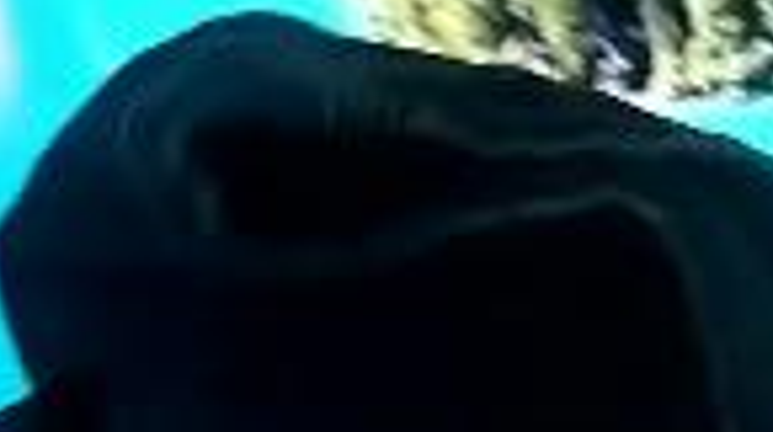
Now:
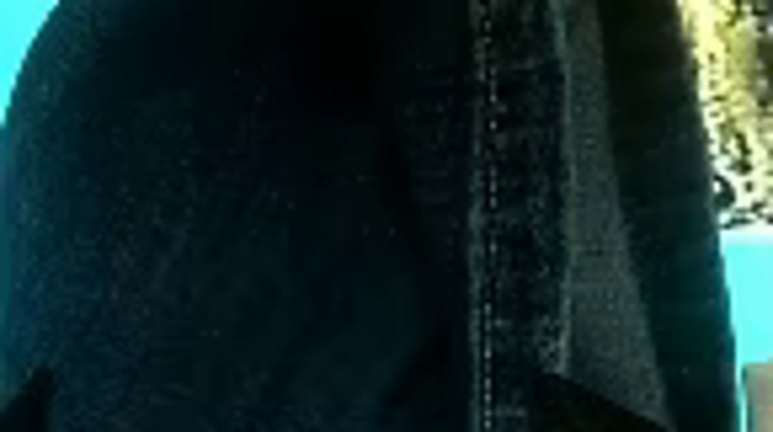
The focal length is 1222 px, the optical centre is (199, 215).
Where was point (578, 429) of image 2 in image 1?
on the gripper
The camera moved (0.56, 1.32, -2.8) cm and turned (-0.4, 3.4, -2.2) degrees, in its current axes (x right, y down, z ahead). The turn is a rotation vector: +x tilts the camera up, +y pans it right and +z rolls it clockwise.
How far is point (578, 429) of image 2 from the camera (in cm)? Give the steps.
Same point in image 1: it moves with the camera, so can't triangulate
Estimated depth ≈ 14.7 cm
